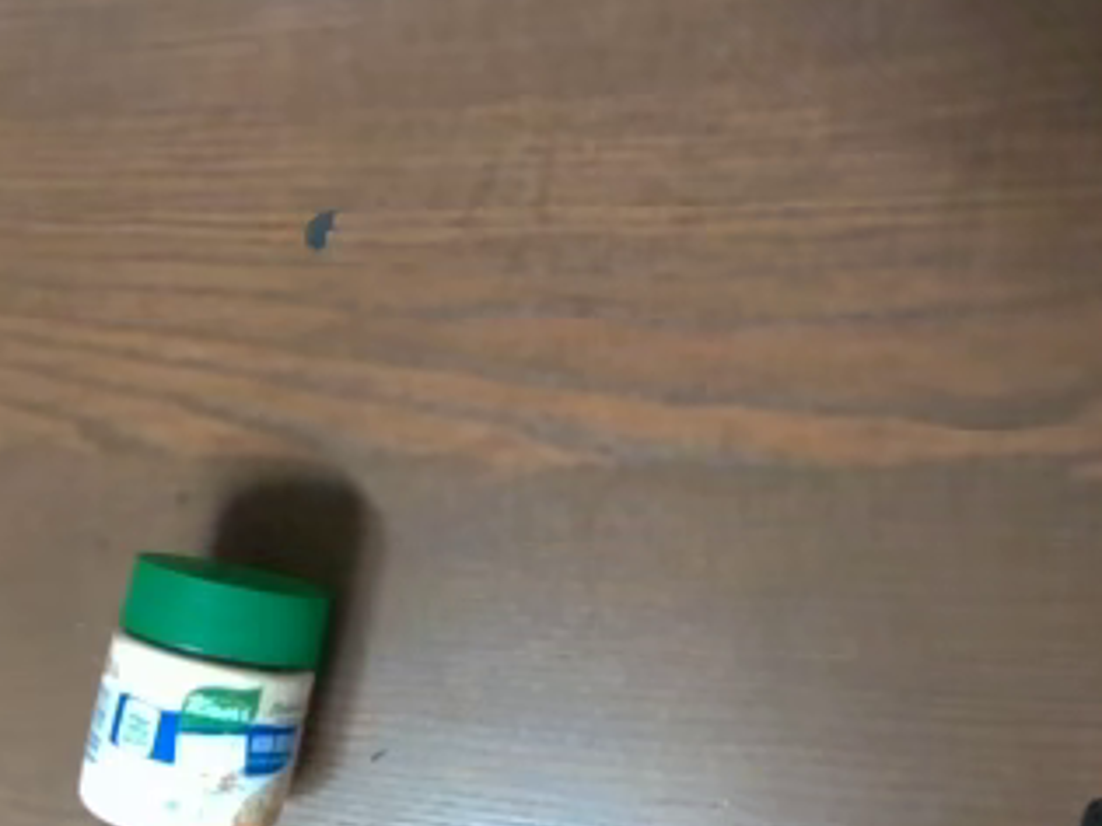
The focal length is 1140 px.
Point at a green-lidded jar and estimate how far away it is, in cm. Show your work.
Pixel: (222, 624)
Endpoints: (101, 678), (298, 727)
Size in pixels = sqrt((298 - 101)^2 + (727 - 678)^2) = 203 px
Real size: about 6.3 cm
Distance = focal length * real size / size in pixels = 1140 * 6.3 / 203 = 35.4 cm
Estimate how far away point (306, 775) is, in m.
0.404
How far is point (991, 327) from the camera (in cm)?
35.1
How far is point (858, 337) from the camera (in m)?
0.362
